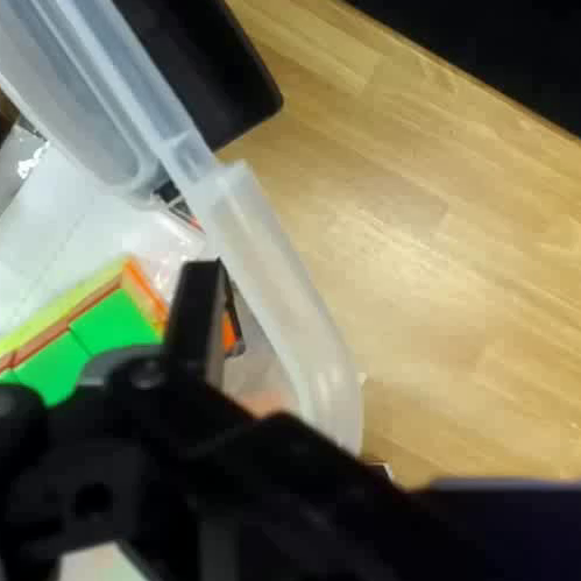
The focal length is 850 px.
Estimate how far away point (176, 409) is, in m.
0.109
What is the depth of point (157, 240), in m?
0.286
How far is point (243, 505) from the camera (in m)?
0.089
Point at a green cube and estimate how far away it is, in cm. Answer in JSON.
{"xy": [115, 327], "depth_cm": 23.8}
